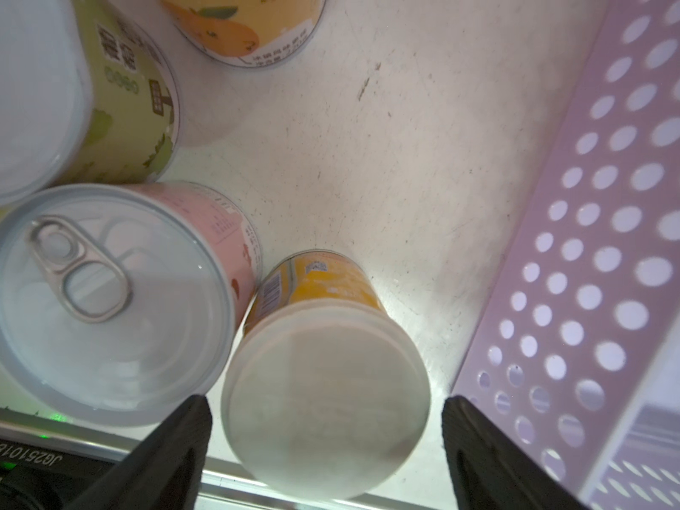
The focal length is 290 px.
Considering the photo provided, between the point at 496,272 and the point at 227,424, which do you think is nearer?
the point at 227,424

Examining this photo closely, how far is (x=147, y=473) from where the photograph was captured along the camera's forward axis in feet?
0.207

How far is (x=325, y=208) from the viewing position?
0.147 metres

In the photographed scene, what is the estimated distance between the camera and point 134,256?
81mm

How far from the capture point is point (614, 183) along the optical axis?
0.114m

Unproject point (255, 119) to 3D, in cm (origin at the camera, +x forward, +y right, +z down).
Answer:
(13.2, -4.0, -6.0)

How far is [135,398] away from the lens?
9.0 cm

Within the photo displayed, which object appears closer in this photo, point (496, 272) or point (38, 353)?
point (38, 353)

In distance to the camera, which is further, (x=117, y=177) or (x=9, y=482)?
(x=9, y=482)

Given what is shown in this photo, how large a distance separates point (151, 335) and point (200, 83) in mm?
105

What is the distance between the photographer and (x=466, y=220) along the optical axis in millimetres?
158

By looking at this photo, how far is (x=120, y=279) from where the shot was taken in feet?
0.263

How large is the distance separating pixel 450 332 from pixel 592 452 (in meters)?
0.077

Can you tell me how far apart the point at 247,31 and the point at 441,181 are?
10.8 centimetres

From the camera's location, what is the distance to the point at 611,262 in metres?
0.109

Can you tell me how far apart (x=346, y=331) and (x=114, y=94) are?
0.314 ft

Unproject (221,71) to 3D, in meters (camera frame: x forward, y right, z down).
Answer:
(0.125, -0.054, -0.078)

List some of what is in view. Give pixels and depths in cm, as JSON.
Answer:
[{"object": "white-lidded orange-labelled tin", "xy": [324, 375], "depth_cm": 8.6}, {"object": "basket wall", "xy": [604, 247], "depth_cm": 11.2}, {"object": "pink pull-tab can", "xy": [106, 300], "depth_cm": 8.2}]
